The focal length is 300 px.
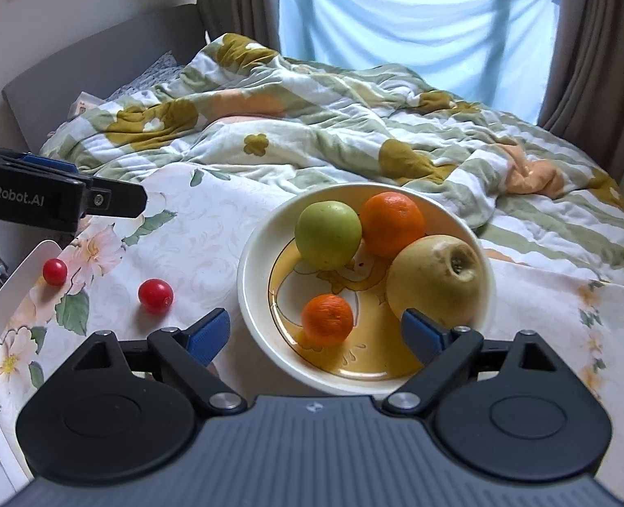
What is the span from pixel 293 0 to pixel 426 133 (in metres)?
1.06

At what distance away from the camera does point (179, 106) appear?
2.706 feet

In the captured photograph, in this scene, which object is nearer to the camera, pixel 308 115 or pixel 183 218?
pixel 183 218

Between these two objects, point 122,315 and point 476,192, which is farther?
point 476,192

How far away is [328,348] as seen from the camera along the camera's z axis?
208 mm

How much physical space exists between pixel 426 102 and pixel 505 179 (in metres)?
0.44

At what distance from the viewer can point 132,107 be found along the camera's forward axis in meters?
0.81

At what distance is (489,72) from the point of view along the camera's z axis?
3.219ft

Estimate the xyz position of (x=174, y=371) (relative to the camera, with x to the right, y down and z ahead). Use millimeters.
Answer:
(-35, 31, 69)

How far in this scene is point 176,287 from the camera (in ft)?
0.83

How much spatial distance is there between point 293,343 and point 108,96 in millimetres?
1308

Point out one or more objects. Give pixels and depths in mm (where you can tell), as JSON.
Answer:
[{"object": "cream bowl", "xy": [260, 316], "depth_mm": 207}, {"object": "white card", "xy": [19, 275]}, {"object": "yellow pear", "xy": [436, 275], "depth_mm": 180}, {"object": "green apple", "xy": [328, 234], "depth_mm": 229}, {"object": "floral cloth", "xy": [203, 234], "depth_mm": 296}]

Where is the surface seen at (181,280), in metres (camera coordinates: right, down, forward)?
(-0.118, 0.025, 0.259)

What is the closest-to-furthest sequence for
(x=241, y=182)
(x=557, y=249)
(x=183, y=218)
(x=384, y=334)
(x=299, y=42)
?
(x=384, y=334), (x=183, y=218), (x=241, y=182), (x=557, y=249), (x=299, y=42)

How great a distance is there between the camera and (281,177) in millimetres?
647

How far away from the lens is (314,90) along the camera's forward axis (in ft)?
2.59

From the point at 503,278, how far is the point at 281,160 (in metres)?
0.56

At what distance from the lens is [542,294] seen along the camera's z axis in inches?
9.11
